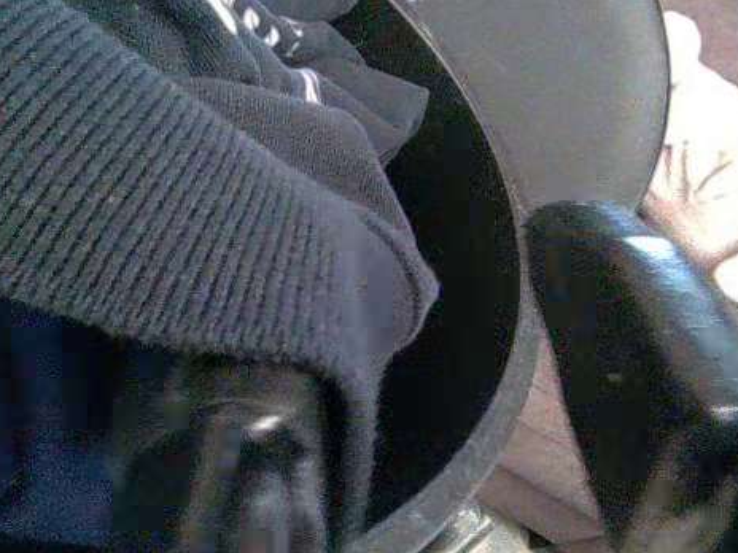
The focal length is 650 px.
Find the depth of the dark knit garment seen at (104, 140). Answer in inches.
2.3in
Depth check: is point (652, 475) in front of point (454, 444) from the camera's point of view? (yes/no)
Yes
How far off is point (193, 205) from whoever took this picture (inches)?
2.4in
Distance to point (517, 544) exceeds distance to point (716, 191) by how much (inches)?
10.1in
